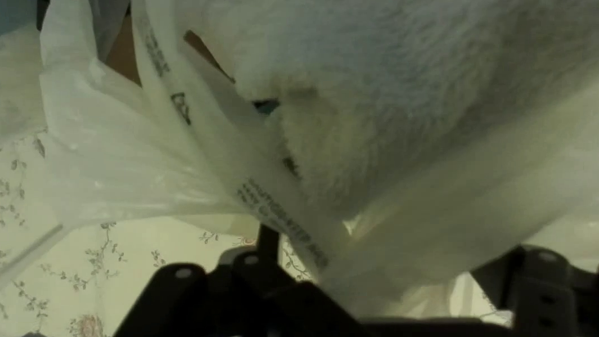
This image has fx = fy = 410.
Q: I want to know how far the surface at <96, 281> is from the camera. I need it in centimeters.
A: 44.0 centimeters
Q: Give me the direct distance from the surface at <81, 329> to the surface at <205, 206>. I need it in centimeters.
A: 43.6 centimeters
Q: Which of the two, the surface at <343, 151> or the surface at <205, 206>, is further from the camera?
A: the surface at <205, 206>
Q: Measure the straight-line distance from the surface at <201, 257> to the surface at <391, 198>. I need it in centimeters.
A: 31.8 centimeters
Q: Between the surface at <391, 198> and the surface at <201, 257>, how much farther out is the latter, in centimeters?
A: 28.4 centimeters
